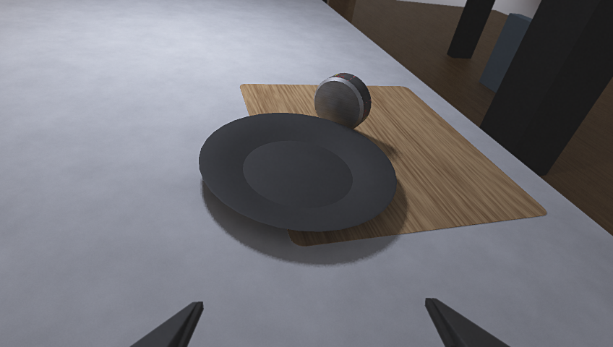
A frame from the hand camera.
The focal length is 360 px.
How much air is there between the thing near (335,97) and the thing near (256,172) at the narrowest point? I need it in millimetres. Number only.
5
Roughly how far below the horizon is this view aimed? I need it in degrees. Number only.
36
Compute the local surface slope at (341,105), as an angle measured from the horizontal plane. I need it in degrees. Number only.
90
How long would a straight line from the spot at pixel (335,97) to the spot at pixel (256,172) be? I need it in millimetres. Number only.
176
